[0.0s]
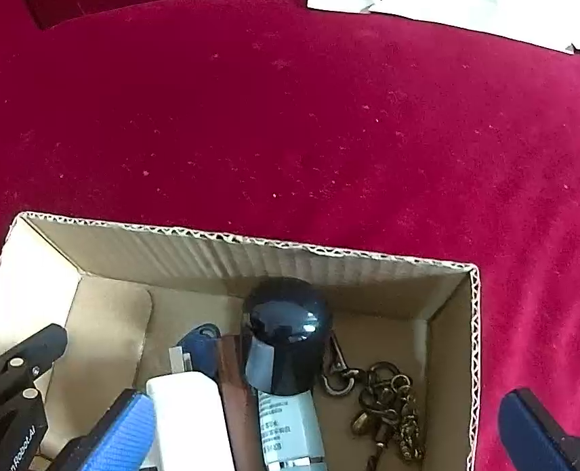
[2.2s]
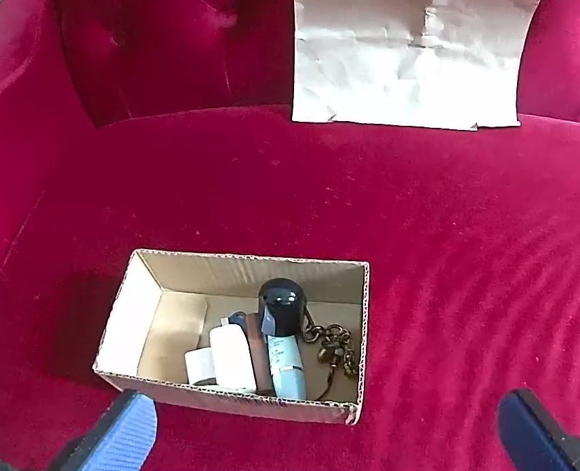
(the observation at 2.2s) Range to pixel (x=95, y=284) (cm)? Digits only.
42.7
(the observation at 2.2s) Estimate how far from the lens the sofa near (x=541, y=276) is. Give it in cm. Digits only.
35.8
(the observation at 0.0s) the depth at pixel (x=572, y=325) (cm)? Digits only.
18.9
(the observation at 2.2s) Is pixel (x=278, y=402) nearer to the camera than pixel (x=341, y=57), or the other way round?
pixel (x=278, y=402)
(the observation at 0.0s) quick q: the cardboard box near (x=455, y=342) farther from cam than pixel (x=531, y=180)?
no
